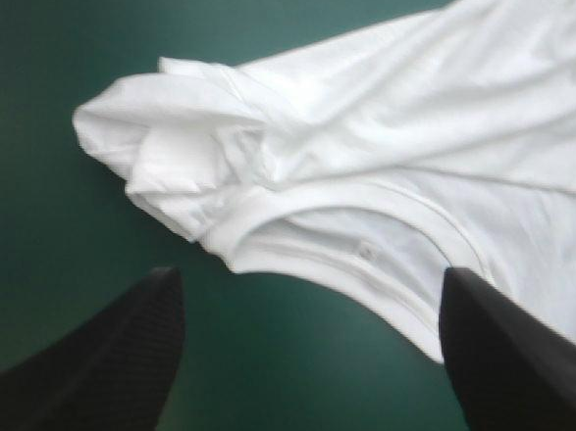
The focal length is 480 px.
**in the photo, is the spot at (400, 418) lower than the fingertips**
yes

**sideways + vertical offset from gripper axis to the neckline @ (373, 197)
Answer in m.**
right 0.043 m, down 0.061 m

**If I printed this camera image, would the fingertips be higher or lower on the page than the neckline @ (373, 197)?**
lower

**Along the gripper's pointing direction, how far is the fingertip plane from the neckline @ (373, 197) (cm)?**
around 20.3 cm

